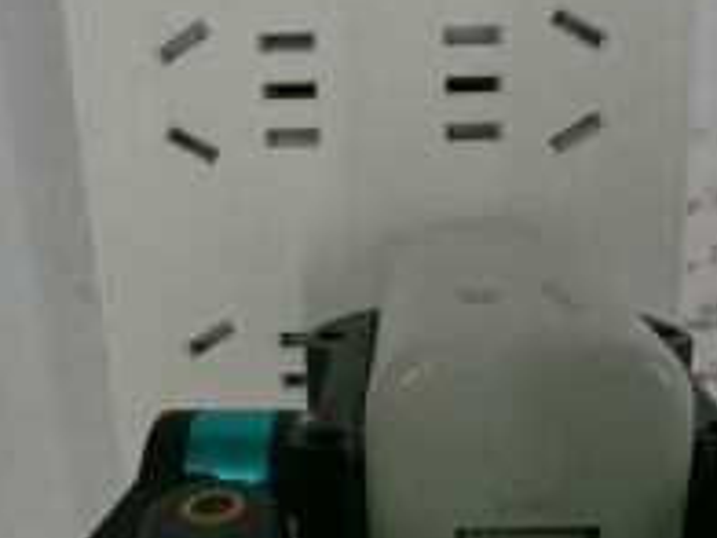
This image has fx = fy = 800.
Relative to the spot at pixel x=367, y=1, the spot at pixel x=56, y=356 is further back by 1.7 inches.
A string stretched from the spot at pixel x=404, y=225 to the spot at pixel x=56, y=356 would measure 3.1 inches.
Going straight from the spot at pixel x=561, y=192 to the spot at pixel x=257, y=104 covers 1.7 inches.
